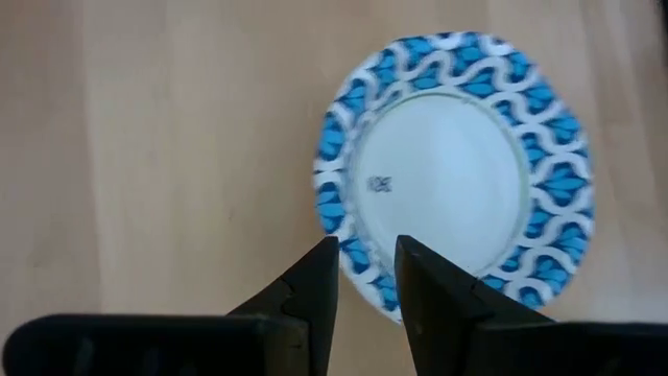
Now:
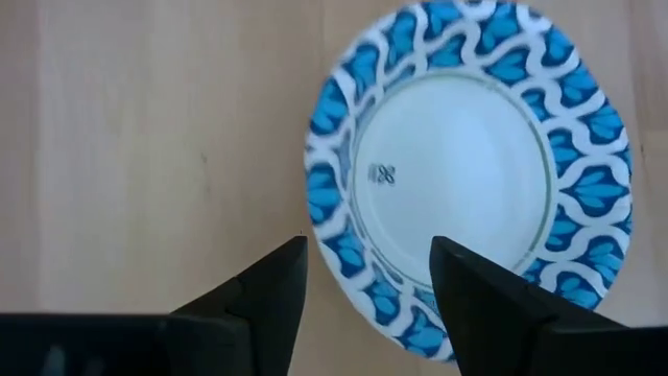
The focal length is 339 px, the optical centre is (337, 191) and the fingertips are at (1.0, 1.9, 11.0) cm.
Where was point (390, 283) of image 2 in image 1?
[392, 276]
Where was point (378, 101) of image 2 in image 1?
[371, 123]
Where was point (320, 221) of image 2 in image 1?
[332, 230]
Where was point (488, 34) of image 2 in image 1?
[459, 60]
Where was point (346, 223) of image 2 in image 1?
[352, 230]
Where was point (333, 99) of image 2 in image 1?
[333, 129]
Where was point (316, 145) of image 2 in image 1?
[323, 168]
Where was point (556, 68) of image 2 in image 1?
[519, 82]
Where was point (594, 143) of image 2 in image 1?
[556, 144]
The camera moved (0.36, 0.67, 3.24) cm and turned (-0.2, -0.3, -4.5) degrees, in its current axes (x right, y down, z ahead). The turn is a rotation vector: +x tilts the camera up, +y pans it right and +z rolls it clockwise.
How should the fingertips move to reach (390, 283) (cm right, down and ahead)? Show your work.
Match in image 1: (392, 276)
Lens distortion: small
With the camera's turn undone = (392, 276) rotated by (0.2, 0.3, 4.5) degrees = (387, 279)
Parallax in y = 279 - 283 = -4 px, too small to triangulate
Depth: about 16.2 cm
Right of the camera = (x - centre x) * depth / focal length = (390 - 337) * 16.2 / 339 = 2.5 cm
Down from the camera = (y - centre y) * depth / focal length = (283 - 191) * 16.2 / 339 = 4.4 cm
Offset = (right, down, depth) - fingertips = (2.5, 4.4, 16.2) - (1.0, 1.9, 11.0) = (1.5, 2.5, 5.2) cm
Between the fingers? no
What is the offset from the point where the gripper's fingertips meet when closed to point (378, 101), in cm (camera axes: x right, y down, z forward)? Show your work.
Match in image 1: (371, 123)
Lens distortion: small
With the camera's turn undone = (371, 123) rotated by (0.2, 0.3, 4.5) degrees = (378, 125)
Parallax in y = 125 - 101 = 24 px
Pixels from centre = 125 - 191 = -66 px
Depth = (focal length * move down - pixels from centre * move ahead) / parallax = (339 * 0.67 - (-66) * 3.24) / 24 = (227.13 - (-213.84)) / 24 = 440.97 / 24 = 18.4 cm
Right of the camera = (x - centre x) * depth / focal length = (378 - 337) * 18.4 / 339 = 2.2 cm
Down from the camera = (y - centre y) * depth / focal length = (101 - 191) * 18.4 / 339 = -4.9 cm
Offset = (right, down, depth) - fingertips = (2.2, -4.9, 18.4) - (1.0, 1.9, 11.0) = (1.2, -6.8, 7.4) cm
Between the fingers? no
